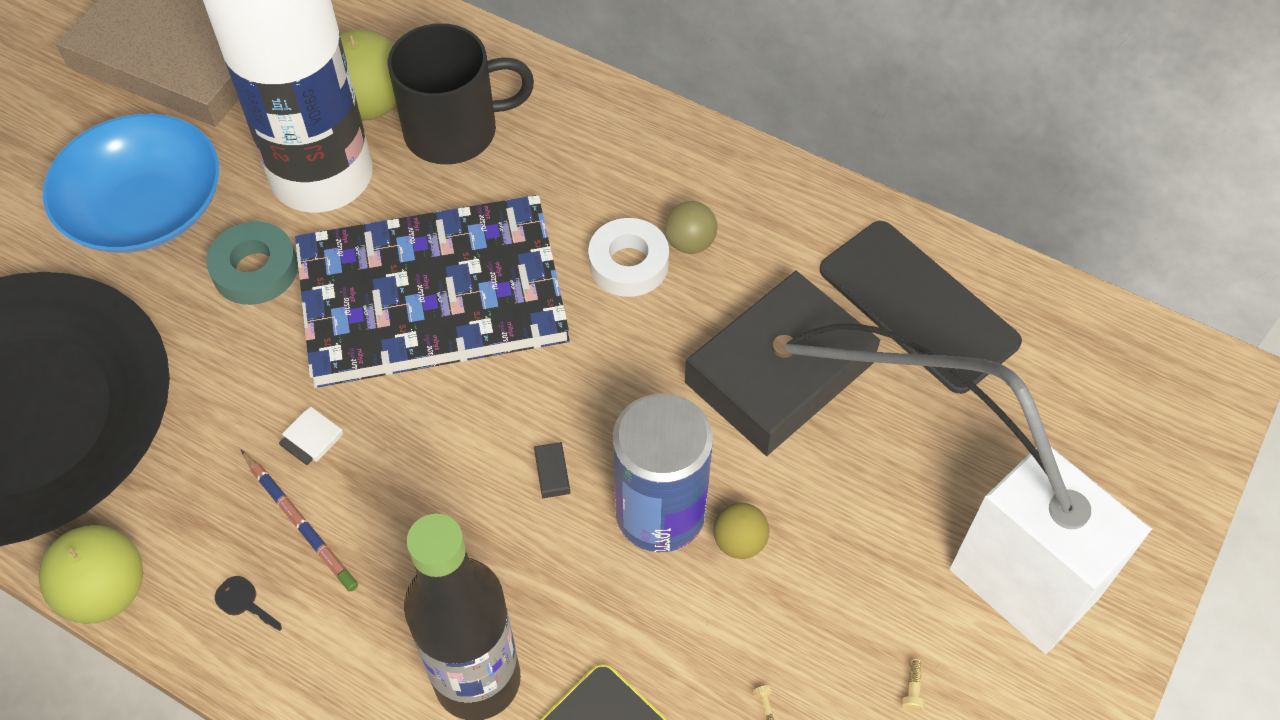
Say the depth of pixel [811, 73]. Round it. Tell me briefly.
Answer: 145 centimetres, roughly.
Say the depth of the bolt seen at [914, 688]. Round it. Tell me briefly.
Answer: 93 centimetres, roughly.
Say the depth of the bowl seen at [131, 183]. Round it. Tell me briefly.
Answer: 117 centimetres, roughly.
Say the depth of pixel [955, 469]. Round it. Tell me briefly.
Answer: 103 centimetres, roughly.
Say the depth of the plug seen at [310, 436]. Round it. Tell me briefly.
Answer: 104 centimetres, roughly.
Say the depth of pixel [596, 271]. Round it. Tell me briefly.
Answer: 110 centimetres, roughly.
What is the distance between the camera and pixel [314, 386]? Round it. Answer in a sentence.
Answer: I'd say 107 centimetres.
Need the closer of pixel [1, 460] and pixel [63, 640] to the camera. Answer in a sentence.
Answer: It's pixel [1, 460].
